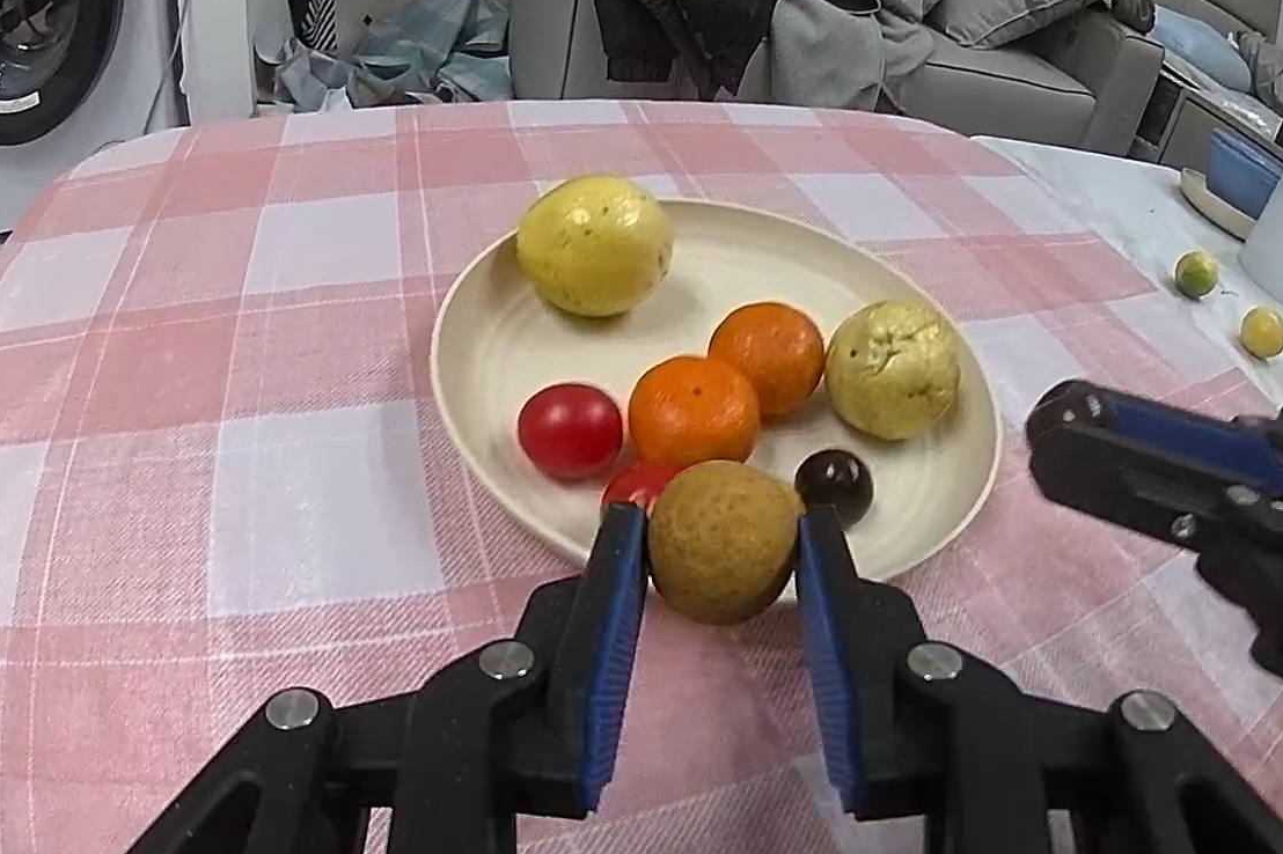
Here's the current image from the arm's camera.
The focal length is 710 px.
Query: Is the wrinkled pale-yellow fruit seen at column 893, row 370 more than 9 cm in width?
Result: no
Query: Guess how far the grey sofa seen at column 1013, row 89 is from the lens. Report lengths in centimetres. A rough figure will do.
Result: around 122 cm
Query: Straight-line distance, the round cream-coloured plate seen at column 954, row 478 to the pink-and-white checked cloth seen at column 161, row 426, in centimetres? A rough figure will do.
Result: around 27 cm
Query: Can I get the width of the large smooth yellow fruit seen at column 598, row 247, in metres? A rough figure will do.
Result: around 0.05 m
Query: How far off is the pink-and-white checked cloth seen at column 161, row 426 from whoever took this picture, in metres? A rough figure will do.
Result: around 0.19 m
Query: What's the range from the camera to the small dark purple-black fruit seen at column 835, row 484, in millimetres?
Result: around 205 mm
